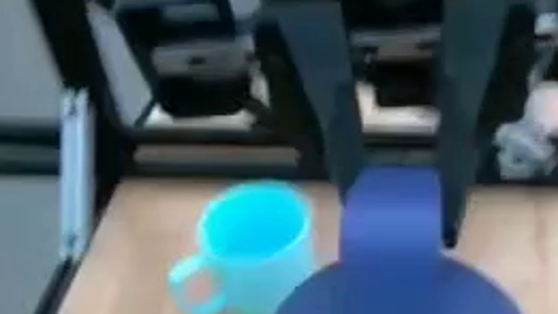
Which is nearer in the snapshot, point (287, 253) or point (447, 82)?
point (447, 82)

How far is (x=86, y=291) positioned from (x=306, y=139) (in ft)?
1.531

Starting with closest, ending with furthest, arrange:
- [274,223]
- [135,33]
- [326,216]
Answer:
[135,33], [274,223], [326,216]

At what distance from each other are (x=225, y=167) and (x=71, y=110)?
0.150 metres

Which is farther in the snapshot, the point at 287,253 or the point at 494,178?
the point at 494,178

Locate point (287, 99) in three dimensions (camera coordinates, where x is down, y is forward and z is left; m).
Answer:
(-0.018, 0.228, -0.004)

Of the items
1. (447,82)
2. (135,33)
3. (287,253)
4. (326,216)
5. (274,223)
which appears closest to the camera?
(447,82)

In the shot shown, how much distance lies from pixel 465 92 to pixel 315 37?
49 millimetres

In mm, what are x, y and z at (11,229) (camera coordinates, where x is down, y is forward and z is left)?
(202, 1989, 703)

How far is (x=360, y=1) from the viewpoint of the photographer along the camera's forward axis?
234mm

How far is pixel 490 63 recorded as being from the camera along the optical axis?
0.671 ft

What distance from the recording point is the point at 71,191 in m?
0.677

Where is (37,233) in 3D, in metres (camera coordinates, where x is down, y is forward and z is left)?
(0.212, 1.969, 0.632)

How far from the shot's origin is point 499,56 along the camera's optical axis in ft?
0.686

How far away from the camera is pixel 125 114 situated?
75.8 centimetres

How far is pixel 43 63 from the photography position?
104.07 inches

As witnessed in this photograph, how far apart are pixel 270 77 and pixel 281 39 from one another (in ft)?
0.053

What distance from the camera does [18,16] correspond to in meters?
2.938

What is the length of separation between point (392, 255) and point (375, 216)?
1.2 centimetres

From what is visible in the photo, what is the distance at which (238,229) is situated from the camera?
574mm

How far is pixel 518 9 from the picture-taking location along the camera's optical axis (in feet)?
0.671

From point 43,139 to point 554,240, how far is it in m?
0.537

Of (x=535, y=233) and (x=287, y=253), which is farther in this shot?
(x=535, y=233)
